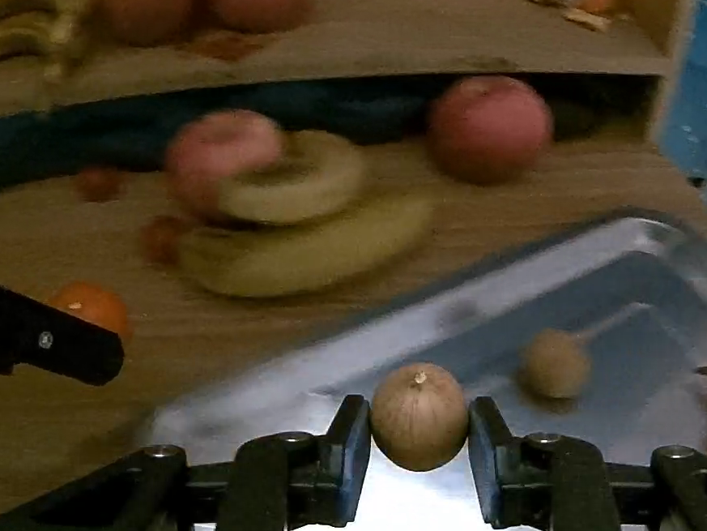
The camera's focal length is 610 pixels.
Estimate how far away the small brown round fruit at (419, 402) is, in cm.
14.4
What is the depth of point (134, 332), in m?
0.270
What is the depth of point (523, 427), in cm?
24.1
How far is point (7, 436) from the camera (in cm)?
22.2
